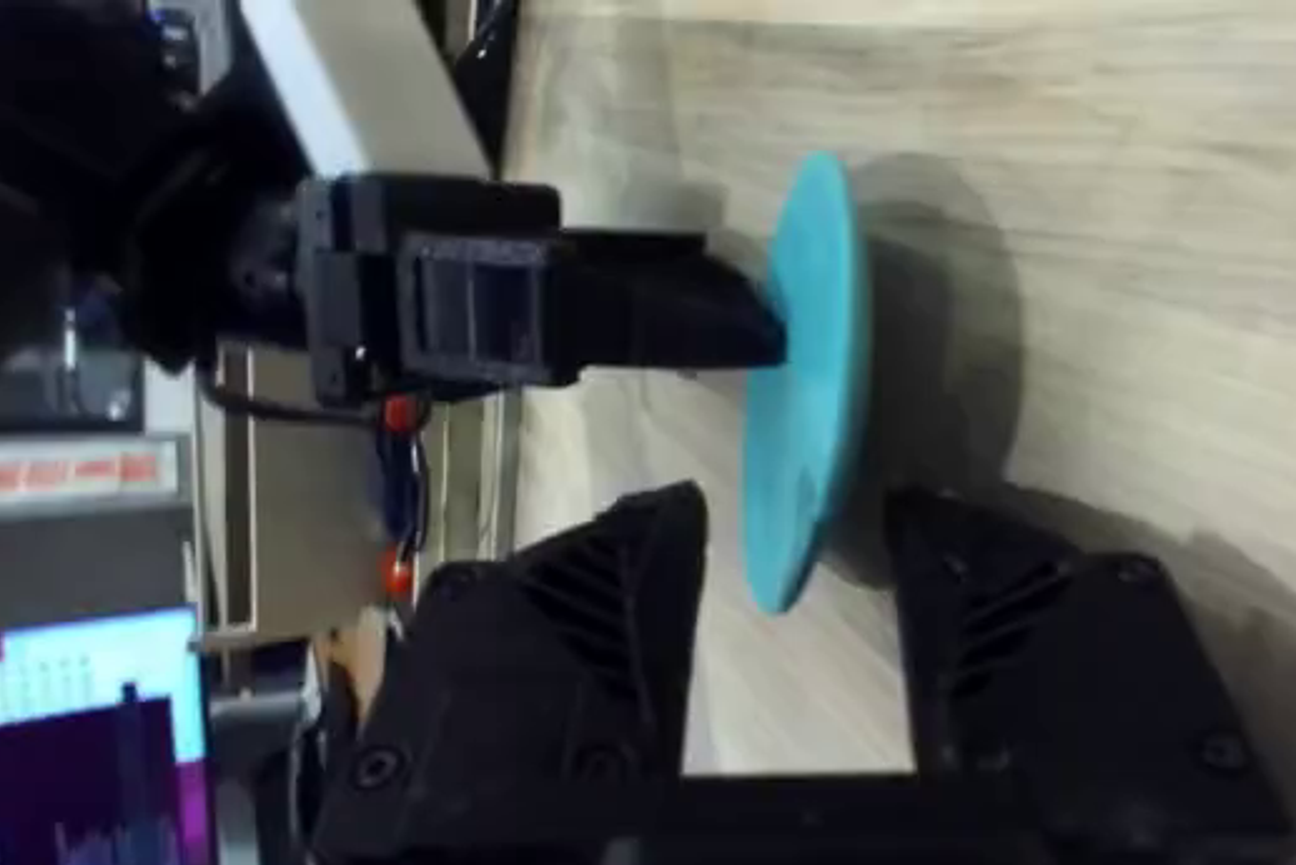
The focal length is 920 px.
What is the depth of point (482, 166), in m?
0.305
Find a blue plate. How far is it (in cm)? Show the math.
Position in the image: (823, 364)
Endpoints: (785, 611), (830, 157)
Size in the image = √((830 − 785)² + (611 − 157)²) = 456 px
Actual size ≈ 10.5 cm
Depth = focal length × actual size / size in the image = 920 × 10.5 / 456 = 21.2 cm
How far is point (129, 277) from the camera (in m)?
0.304
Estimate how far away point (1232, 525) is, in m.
0.163
